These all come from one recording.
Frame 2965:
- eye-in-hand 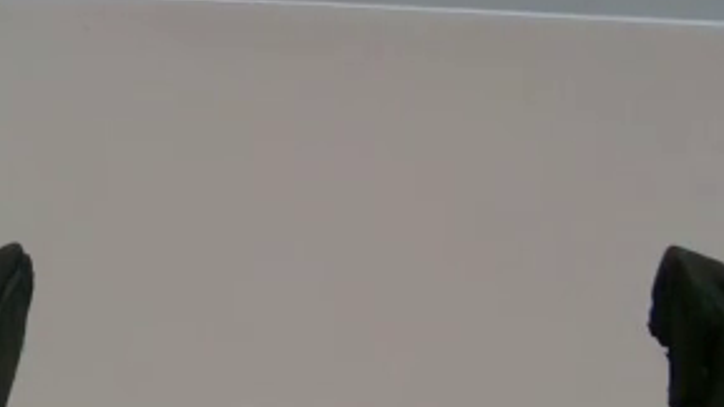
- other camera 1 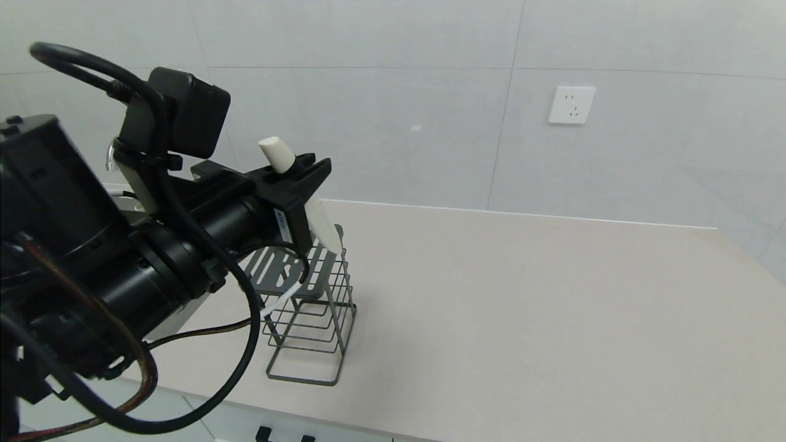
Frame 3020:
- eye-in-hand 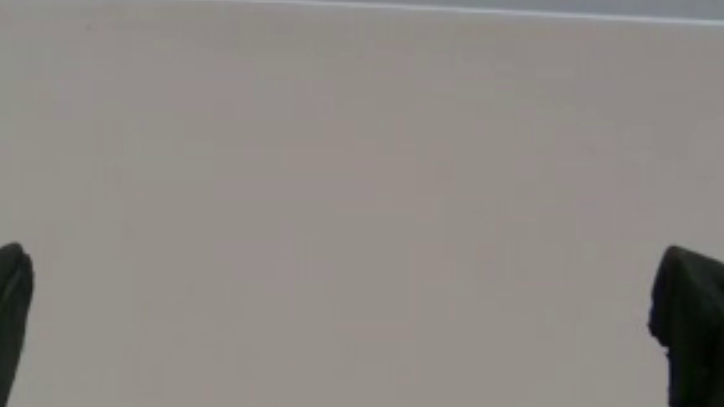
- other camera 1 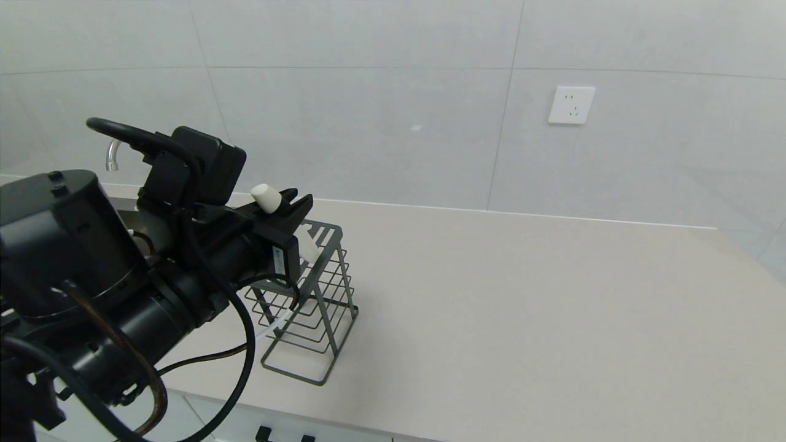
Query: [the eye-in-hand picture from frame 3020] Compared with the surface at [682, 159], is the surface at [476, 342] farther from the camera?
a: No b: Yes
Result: a
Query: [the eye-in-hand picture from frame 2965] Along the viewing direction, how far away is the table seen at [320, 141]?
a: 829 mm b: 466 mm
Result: b
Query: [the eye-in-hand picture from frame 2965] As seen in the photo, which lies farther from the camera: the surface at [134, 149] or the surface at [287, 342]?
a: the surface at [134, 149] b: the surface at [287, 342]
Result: a
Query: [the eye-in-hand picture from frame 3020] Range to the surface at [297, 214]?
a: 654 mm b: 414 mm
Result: b
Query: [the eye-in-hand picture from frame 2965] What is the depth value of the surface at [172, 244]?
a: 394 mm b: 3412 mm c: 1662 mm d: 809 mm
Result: a
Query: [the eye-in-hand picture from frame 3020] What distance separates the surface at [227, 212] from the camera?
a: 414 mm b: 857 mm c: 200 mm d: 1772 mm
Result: a
